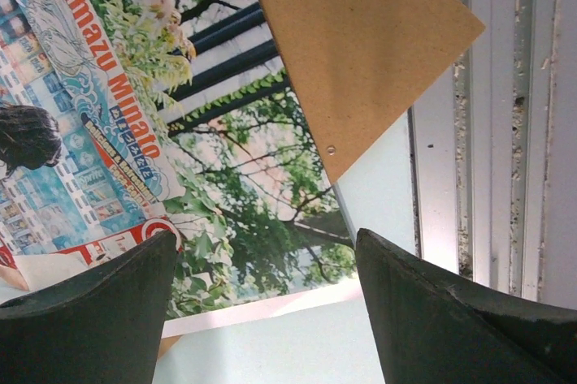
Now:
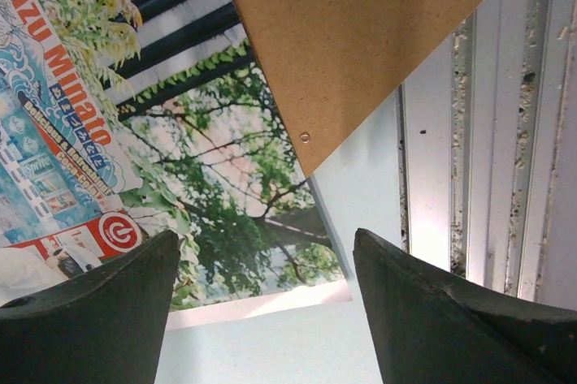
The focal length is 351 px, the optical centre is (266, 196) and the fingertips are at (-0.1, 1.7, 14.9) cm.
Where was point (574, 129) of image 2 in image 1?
[561, 144]
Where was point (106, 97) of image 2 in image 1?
[159, 117]
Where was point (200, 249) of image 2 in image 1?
[234, 252]
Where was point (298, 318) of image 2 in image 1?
[321, 316]
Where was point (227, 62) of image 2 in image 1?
[267, 87]
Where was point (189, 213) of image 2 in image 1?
[226, 218]
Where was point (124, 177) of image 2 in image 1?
[169, 186]
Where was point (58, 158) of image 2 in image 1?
[111, 170]
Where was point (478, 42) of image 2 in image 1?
[474, 71]
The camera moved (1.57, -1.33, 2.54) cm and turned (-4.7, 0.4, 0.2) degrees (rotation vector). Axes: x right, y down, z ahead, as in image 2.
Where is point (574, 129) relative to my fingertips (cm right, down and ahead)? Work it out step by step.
Same point in image 1: (561, 144)
Lens distortion: small
Without the rotation = (561, 144) rotated by (4.7, -0.4, -0.2) degrees = (561, 113)
Shift in y = 113 − 129 = -16 px
Pixels from centre = 113 − 196 = -83 px
Depth = (focal length × move down − pixels from centre × move ahead) ÷ shift = (351 × (-1.33) − (-83) × 2.54) ÷ (-16) = (-466.83 − (-210.82)) ÷ (-16) = -256.01 ÷ (-16) = 16.0 cm
Right of the camera ≈ 14.3 cm
Down from the camera ≈ -3.1 cm
From the fingertips = (right, down, depth) − fingertips = (14.3, -3.1, 16.0) − (-0.1, 1.7, 14.9) = (14.4, -4.8, 1.1) cm
Would the fingertips close on that exact spot? no
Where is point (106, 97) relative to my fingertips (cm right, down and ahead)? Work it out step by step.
Same point in image 1: (159, 117)
Lens distortion: small
Without the rotation = (159, 117) rotated by (4.7, -0.4, -0.2) degrees = (154, 86)
Shift in x = 154 − 106 = 48 px
Pixels from centre = 154 − 266 = -112 px
Depth = (focal length × move right − pixels from centre × move ahead) ÷ shift = (351 × 1.57 − (-112) × 2.54) ÷ 48 = (551.07 − (-284.48)) ÷ 48 = 835.55 ÷ 48 = 17.4 cm
Right of the camera = (x − centre x) × depth ÷ focal length = (106 − 266) × 17.4 ÷ 351 = -7.9 cm
Down from the camera = (y − centre y) × depth ÷ focal length = (97 − 196) × 17.4 ÷ 351 = -4.9 cm
From the fingertips = (right, down, depth) − fingertips = (-7.9, -4.9, 17.4) − (-0.1, 1.7, 14.9) = (-7.8, -6.6, 2.5) cm
Would the fingertips close on that exact spot? no
